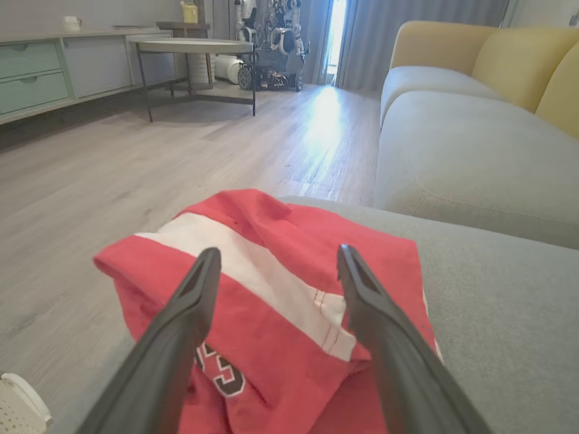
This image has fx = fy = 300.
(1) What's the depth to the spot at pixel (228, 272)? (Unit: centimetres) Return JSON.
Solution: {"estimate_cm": 17}
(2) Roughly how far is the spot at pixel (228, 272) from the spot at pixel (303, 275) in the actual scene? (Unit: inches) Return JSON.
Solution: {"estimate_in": 2}
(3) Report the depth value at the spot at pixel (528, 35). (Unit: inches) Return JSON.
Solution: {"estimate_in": 62}
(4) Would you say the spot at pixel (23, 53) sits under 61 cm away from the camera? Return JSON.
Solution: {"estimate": false}
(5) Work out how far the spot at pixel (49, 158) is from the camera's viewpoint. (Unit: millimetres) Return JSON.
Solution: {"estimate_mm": 1383}
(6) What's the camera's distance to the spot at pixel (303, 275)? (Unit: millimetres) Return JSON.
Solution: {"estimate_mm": 156}
